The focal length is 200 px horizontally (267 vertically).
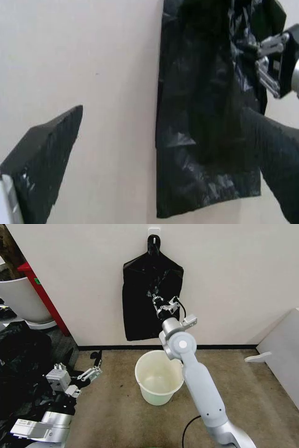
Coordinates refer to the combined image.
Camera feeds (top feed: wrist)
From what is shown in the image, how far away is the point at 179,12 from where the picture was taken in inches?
18.68

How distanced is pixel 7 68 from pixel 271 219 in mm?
913

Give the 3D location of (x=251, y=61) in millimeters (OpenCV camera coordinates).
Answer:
(246, -92, 488)

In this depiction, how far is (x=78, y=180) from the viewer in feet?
1.856

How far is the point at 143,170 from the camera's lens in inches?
23.51

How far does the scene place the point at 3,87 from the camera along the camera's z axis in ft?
1.554

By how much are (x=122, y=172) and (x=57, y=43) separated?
314 millimetres

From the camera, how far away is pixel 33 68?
1.565 ft

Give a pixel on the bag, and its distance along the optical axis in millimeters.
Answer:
(201,112), 490 millimeters

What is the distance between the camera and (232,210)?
0.695 meters

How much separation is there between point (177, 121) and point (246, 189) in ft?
0.756

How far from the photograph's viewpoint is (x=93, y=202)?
591mm

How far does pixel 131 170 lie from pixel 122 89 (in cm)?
18.7

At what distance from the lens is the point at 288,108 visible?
63.2 centimetres

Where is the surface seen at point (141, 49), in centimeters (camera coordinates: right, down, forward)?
(-2.0, -12.1, 51.4)
